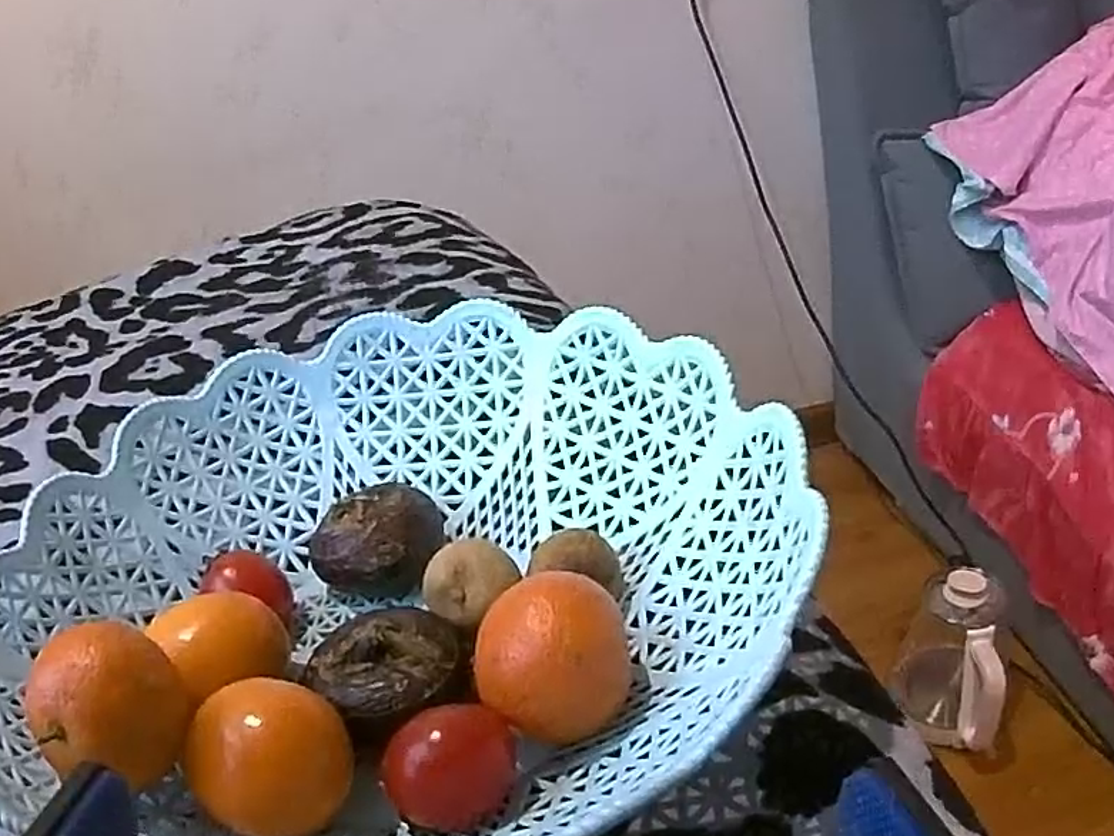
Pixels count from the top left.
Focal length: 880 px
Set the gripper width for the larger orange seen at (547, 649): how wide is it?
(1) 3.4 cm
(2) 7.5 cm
(1) 3.4 cm

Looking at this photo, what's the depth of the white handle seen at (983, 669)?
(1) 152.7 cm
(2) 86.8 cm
(2) 86.8 cm

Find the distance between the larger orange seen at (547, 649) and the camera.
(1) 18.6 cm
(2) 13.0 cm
(1) 18.6 cm

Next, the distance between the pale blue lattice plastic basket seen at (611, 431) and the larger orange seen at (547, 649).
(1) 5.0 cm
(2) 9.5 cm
(2) 9.5 cm

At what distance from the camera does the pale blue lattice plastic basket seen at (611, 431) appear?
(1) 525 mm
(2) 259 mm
(2) 259 mm

